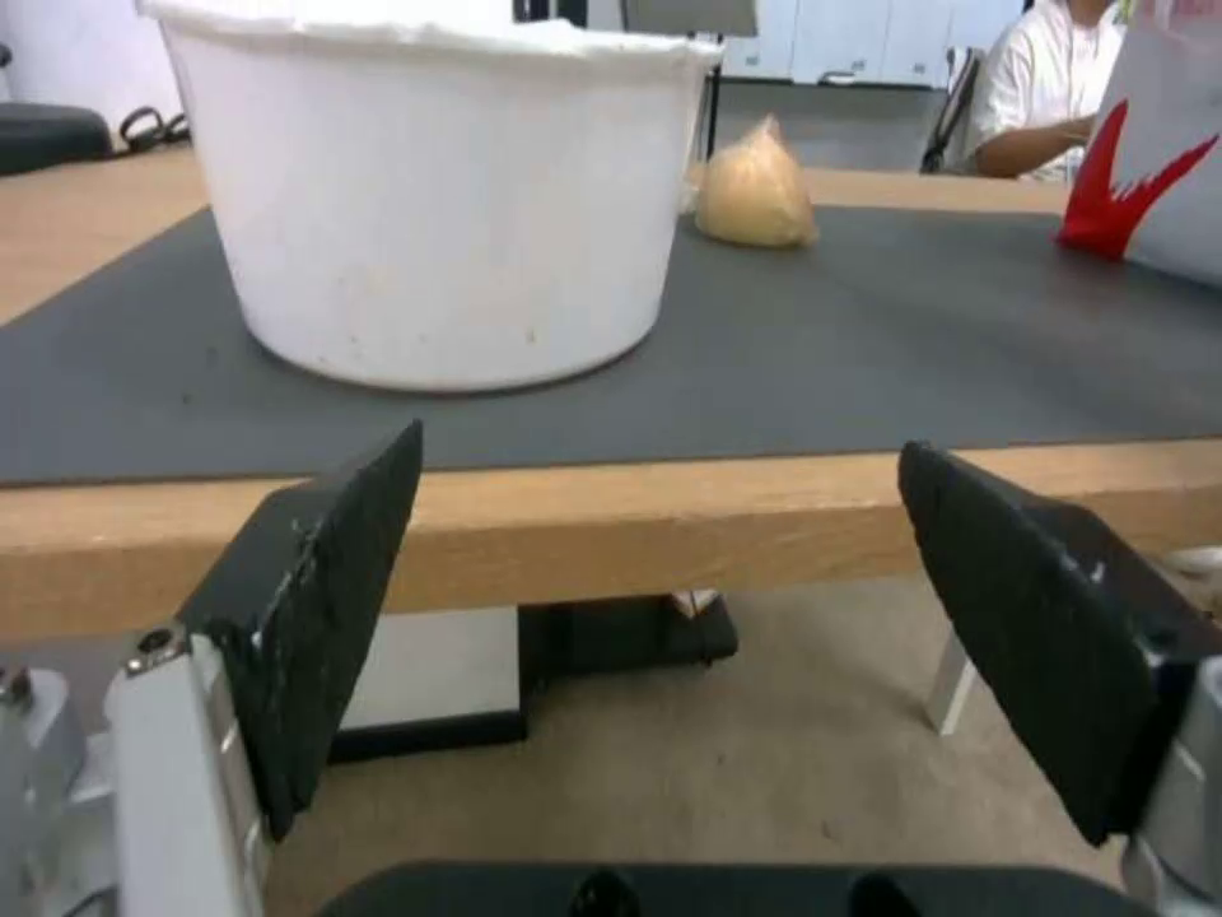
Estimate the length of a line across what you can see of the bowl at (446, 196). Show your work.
Physical size ≈ 18.1 cm
Edges: (209, 196), (679, 196)
Size in pixels = 679 - 209 = 470 px
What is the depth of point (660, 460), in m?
0.227
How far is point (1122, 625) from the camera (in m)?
0.077
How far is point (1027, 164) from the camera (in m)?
1.795
